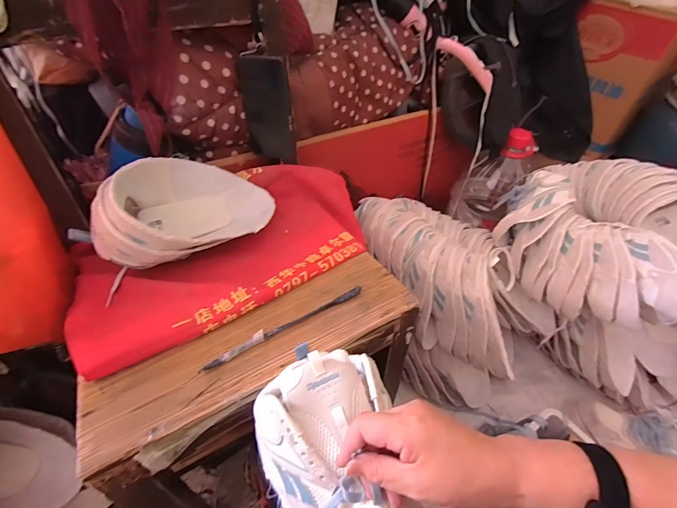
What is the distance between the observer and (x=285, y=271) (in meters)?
0.518

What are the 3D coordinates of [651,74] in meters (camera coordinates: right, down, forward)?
(0.766, -0.439, 0.860)

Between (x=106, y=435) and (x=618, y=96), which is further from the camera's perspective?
(x=618, y=96)

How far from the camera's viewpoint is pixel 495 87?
0.860 m

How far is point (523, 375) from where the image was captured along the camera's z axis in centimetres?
88.7

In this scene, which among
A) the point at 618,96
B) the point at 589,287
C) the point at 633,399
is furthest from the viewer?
the point at 618,96

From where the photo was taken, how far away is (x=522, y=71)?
955mm

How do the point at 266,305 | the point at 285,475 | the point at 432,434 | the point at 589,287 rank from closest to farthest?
the point at 432,434, the point at 285,475, the point at 266,305, the point at 589,287

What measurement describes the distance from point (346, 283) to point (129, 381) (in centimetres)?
29.7

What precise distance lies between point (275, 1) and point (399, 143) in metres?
0.476

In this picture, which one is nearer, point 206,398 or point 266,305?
point 206,398

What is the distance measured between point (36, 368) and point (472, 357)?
0.821 metres

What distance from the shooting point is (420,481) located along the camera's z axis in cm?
26.3

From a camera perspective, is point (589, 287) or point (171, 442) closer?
point (171, 442)

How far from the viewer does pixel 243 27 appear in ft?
1.637

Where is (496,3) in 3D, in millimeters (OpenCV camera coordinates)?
(396, -626, 877)

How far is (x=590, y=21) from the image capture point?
35.73 inches

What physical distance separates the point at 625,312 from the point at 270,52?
736 mm

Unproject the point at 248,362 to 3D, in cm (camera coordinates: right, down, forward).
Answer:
(-11.0, 13.2, 42.6)

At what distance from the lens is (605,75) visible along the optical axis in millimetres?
939

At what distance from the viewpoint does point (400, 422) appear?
0.280 m

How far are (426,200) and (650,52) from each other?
2.026 feet

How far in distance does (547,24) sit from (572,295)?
0.716 m
